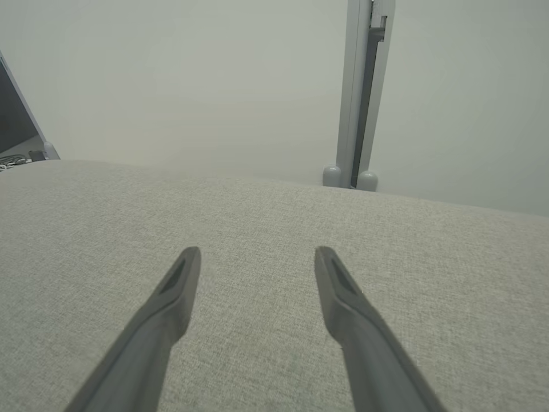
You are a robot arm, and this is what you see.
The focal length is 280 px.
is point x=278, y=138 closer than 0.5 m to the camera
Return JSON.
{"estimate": false}
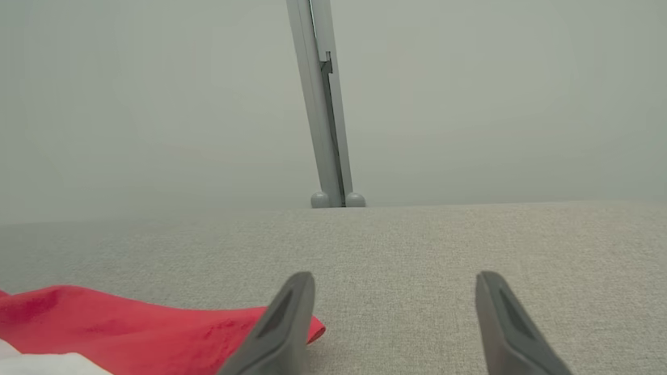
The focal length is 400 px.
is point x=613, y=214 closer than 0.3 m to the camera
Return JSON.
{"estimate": false}
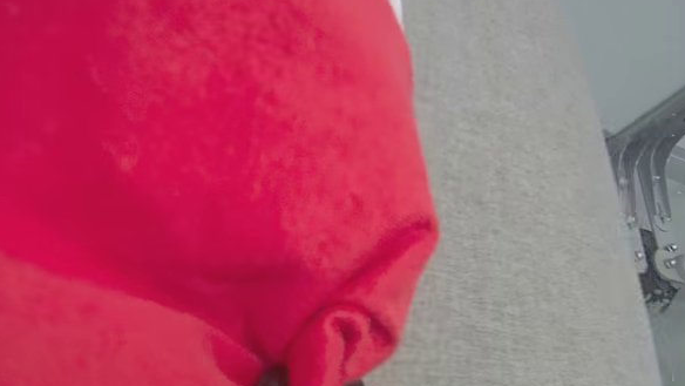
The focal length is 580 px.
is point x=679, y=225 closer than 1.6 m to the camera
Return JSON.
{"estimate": true}
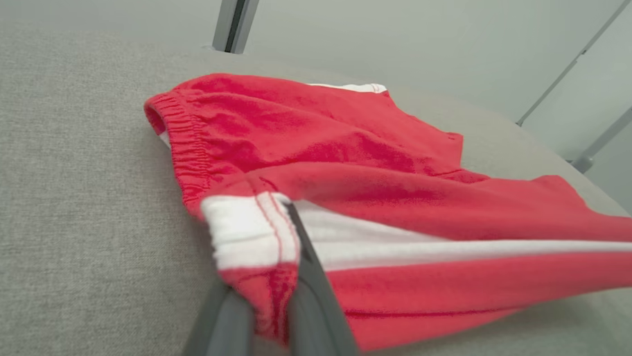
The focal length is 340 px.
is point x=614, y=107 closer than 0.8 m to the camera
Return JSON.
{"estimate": false}
